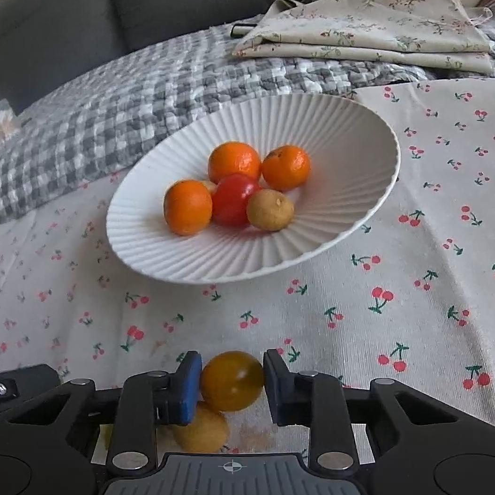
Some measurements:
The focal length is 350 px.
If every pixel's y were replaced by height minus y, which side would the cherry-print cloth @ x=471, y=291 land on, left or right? right
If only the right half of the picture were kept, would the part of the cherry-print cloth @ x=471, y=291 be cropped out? no
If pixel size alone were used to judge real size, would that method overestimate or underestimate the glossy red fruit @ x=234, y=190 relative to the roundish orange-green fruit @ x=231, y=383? underestimate
